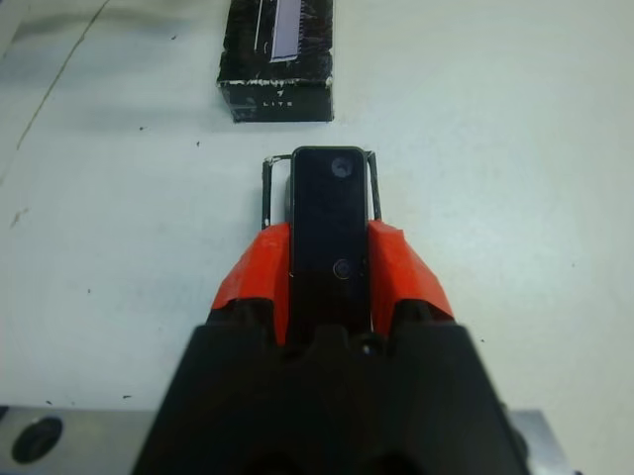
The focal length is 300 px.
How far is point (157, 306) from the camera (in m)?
0.133
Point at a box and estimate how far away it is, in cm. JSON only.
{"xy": [275, 61], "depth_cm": 13.7}
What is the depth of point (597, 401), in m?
0.117
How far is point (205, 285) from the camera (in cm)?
13.5
